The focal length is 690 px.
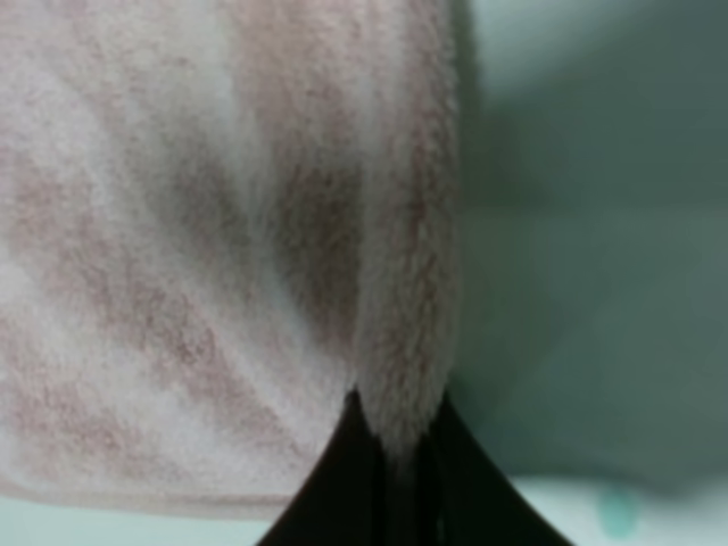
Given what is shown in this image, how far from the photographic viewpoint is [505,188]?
0.345 feet

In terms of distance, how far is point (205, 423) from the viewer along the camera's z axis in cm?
12.9

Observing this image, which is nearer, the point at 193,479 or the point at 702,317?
the point at 702,317

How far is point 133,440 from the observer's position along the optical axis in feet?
0.443

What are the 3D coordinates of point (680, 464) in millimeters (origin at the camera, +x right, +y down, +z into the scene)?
(50, 31, 110)

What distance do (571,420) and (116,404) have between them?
0.272ft

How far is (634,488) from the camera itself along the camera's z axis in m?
0.114

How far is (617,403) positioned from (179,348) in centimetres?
7.5

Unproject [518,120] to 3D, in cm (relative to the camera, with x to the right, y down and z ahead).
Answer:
(2.3, -2.2, 10.2)

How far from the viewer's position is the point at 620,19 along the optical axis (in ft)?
0.302

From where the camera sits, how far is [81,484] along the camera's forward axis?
146 mm

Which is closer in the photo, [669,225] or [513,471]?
[669,225]

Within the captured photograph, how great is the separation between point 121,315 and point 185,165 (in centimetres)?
3.2

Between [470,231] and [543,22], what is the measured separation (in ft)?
0.105

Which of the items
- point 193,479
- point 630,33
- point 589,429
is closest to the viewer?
point 630,33

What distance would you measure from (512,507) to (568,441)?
0.047 metres

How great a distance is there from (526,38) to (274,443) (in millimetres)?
80

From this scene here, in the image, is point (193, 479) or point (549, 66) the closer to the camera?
point (549, 66)

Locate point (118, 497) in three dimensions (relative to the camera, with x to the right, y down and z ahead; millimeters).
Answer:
(-51, 47, 145)

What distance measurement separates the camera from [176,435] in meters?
0.131

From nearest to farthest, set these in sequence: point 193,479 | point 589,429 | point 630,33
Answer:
point 630,33 → point 589,429 → point 193,479

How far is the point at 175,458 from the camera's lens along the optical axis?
135mm

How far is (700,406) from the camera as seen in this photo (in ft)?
0.345
